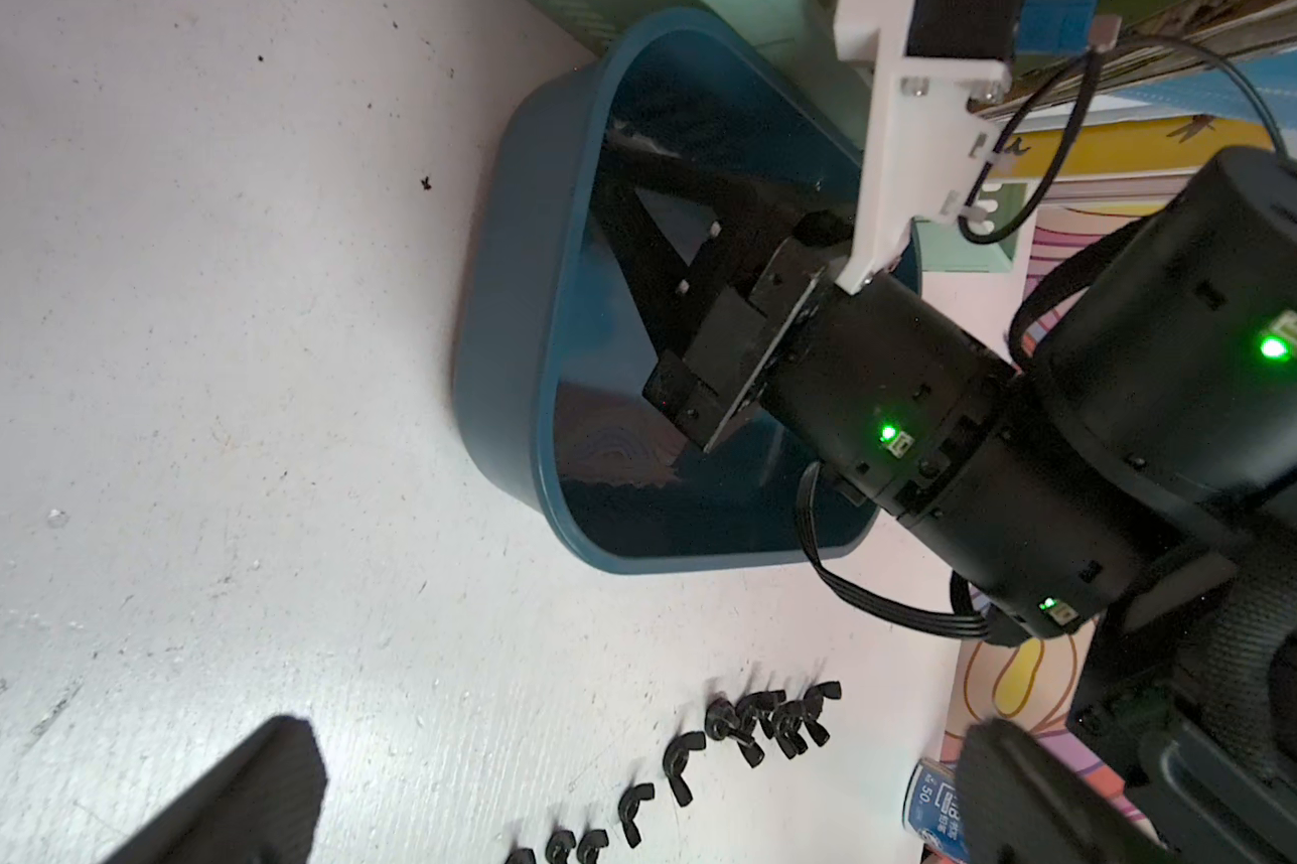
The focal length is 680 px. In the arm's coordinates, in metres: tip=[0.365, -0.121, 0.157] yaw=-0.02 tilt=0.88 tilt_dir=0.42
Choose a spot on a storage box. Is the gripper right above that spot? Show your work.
Storage box: at (505, 325)
Going straight down, the gripper lands at: (266, 519)
Gap right in the image ≈ 0.055 m
Gap up in the image ≈ 0.050 m
Image right, in the arm's axes = (cos(yaw), sin(yaw)) = (cos(-0.02), sin(-0.02)) = (1.000, -0.020)
Image up, in the arm's axes = (-sin(yaw), cos(yaw)) = (0.020, 1.000)
Move = gap right × image right + gap up × image up = 0.055 × (1.000, -0.020) + 0.050 × (0.020, 1.000) = (0.056, 0.049) m
New position = tip + move = (0.365, -0.121) + (0.056, 0.049) = (0.421, -0.072) m
Distance to move = √(0.056² + 0.049²) = 0.074 m
Lined up (within 0.02 m)? 0.074 ≥ 0.02, so no
